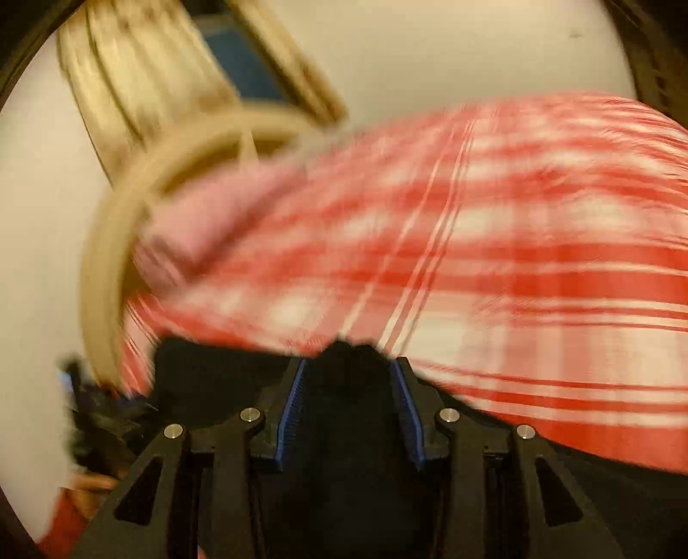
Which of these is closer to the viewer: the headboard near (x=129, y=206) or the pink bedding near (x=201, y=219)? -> The pink bedding
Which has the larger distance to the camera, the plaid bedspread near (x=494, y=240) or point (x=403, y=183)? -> Point (x=403, y=183)
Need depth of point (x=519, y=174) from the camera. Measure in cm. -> 21 cm
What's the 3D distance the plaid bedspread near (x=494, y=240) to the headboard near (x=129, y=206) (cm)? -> 100 cm
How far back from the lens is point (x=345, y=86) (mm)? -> 1173 mm
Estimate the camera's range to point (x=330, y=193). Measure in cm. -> 41 cm
